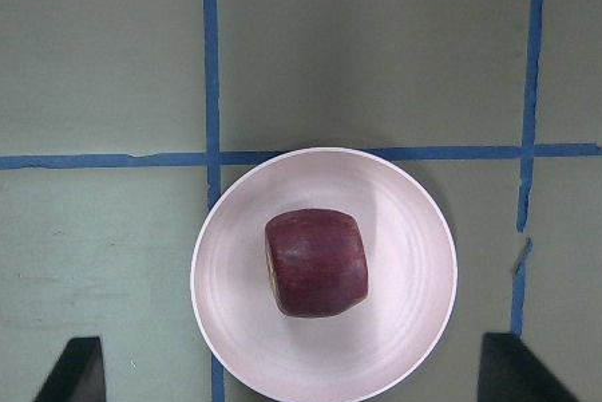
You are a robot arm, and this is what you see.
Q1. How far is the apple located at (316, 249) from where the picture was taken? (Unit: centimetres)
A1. Roughly 40.6cm.

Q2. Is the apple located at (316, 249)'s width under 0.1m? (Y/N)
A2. Y.

